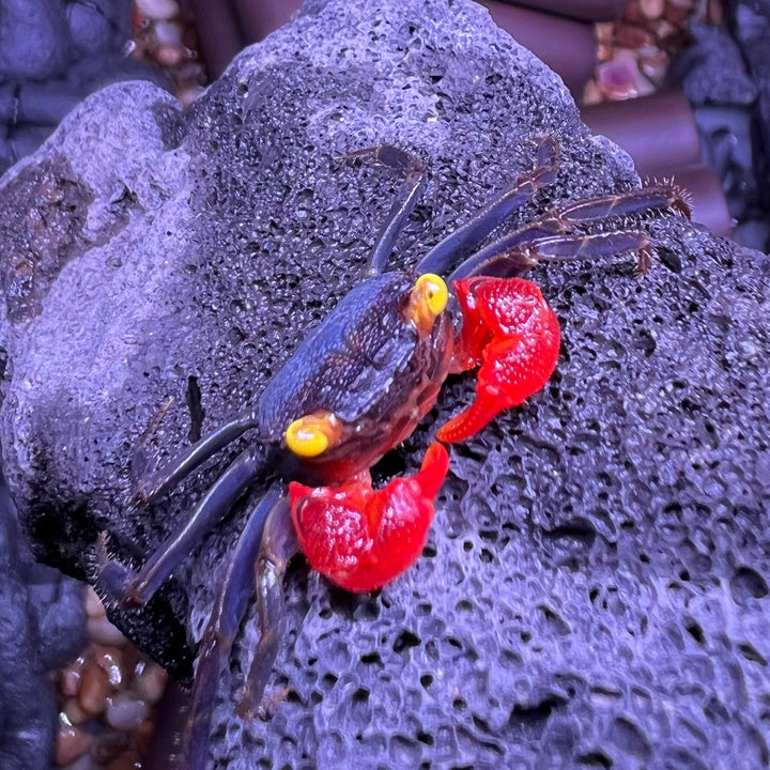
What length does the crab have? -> It's about 55 millimeters long.
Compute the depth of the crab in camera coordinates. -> Looks like 89 millimeters.
